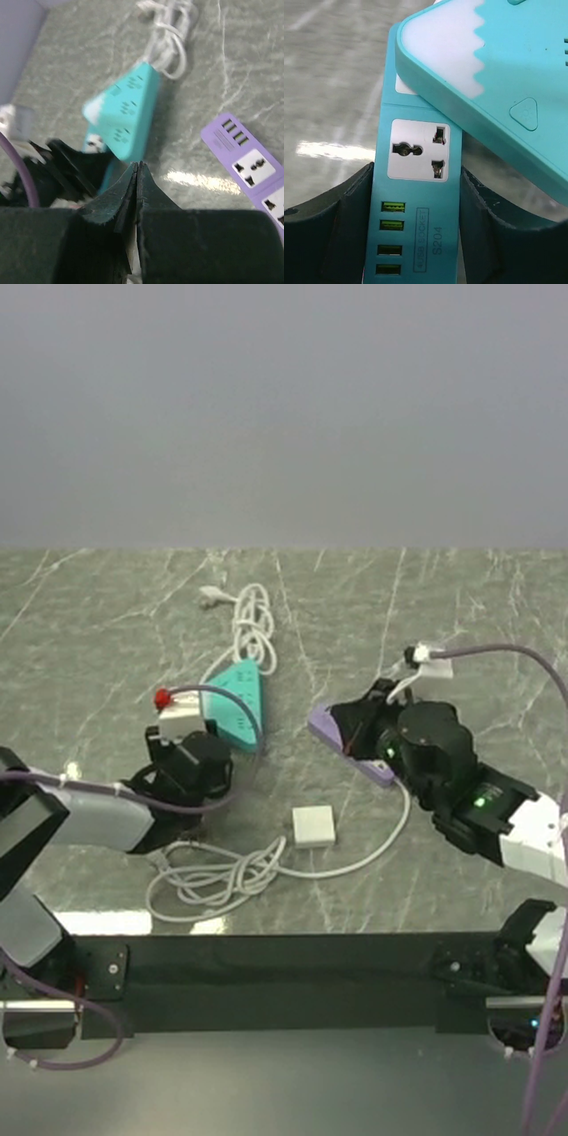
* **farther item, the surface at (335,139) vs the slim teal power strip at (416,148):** the surface at (335,139)
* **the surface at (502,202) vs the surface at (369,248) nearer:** the surface at (502,202)
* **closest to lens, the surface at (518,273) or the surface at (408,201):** the surface at (518,273)
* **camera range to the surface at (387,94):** 13.1 centimetres
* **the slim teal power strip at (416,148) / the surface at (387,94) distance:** 3.4 centimetres
